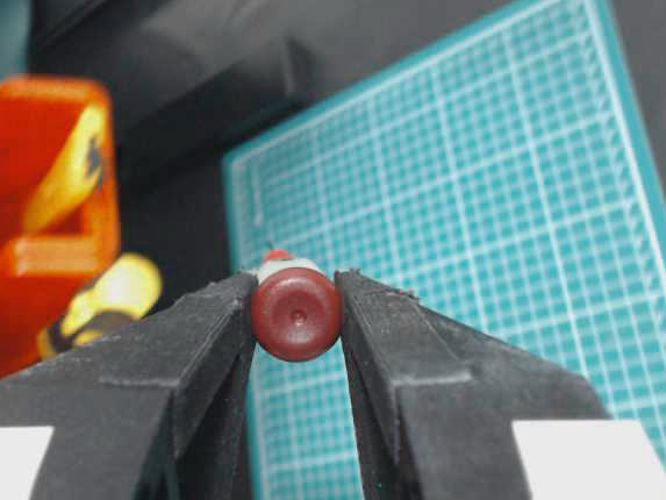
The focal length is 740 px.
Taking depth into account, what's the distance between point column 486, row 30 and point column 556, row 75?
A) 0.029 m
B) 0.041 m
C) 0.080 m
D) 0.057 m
D)
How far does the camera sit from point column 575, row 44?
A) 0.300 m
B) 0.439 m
B)
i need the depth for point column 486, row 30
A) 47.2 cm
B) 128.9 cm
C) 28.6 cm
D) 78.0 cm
A)
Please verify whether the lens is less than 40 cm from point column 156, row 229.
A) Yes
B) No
B)
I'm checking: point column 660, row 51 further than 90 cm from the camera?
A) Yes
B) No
B)
